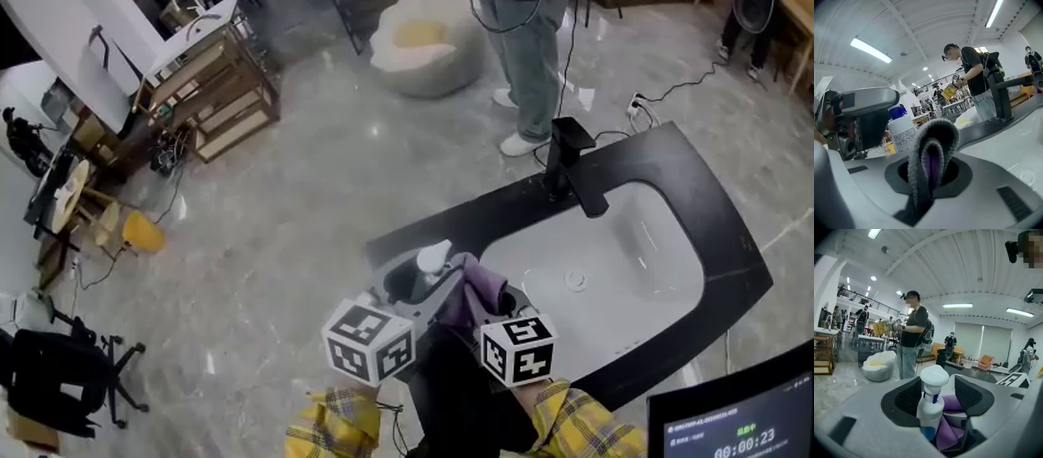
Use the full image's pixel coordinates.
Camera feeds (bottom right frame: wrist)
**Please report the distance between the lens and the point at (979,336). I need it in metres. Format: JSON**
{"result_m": 3.257}

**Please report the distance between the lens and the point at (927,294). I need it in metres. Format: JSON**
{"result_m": 2.541}

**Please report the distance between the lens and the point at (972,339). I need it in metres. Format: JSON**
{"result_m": 3.491}

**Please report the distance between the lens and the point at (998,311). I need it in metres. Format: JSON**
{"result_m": 1.960}

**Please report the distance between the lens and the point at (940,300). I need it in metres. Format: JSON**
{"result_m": 2.497}

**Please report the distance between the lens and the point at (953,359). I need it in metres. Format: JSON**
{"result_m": 3.300}

